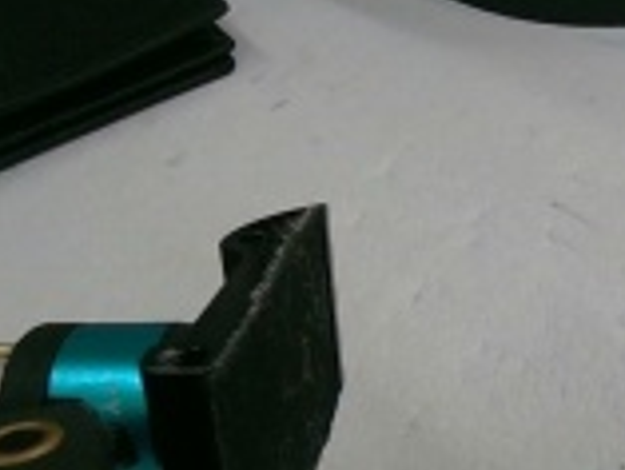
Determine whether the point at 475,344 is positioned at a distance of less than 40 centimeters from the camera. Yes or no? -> Yes.
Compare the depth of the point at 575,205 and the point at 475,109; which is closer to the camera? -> point at 575,205
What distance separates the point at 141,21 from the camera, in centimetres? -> 25
